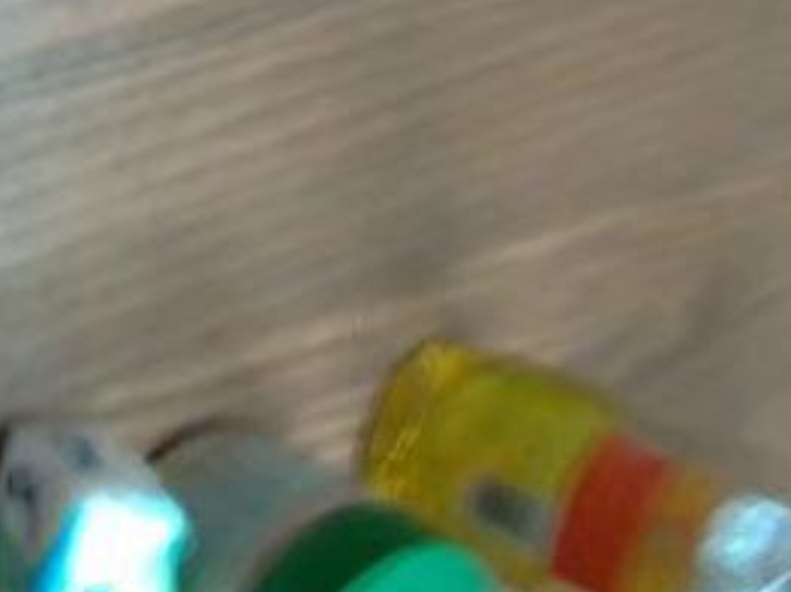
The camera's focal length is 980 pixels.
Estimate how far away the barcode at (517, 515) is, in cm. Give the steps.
Physical size ≈ 2.6 cm
Edge pixels: (467, 494), (548, 528)
Size in the image = √((548 − 467)² + (528 − 494)²) = 88 px
Distance from the camera = focal length × physical size / size in the image = 980 × 2.6 / 88 = 29.0 cm
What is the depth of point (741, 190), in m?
0.44
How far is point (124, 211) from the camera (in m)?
0.24
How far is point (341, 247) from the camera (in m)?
0.29
